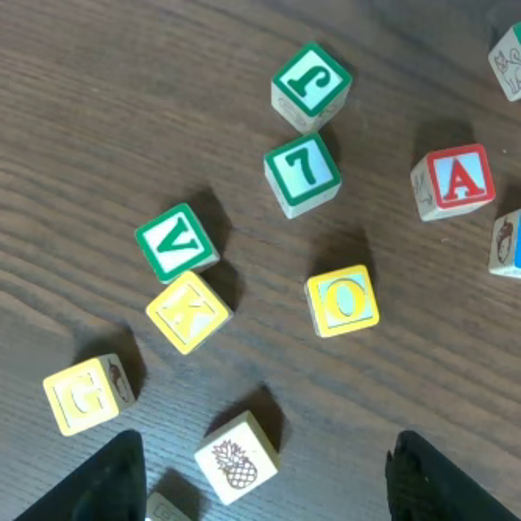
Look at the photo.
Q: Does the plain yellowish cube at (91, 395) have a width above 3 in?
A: Nope.
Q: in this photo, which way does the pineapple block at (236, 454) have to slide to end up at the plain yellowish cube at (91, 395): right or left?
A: Left.
